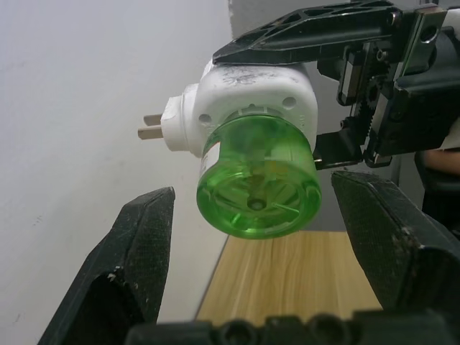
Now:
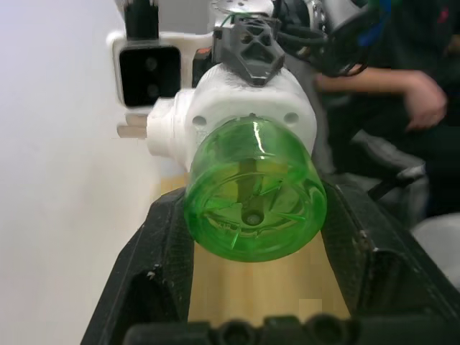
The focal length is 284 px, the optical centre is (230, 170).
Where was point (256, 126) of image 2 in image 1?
moved
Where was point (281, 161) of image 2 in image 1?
moved
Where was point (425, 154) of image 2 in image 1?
out of view
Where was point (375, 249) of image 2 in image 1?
on the gripper
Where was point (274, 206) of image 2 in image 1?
moved
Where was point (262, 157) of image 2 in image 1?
moved
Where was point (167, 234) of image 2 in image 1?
on the gripper
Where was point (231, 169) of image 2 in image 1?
moved
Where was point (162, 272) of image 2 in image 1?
on the gripper
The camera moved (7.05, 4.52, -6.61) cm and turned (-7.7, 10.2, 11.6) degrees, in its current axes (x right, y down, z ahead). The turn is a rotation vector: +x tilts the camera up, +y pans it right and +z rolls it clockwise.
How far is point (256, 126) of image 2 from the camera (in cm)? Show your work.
Match in image 1: it moved, so can't triangulate
Depth ≈ 9.0 cm
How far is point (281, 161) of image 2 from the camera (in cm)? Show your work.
Match in image 1: it moved, so can't triangulate
Depth ≈ 7.4 cm
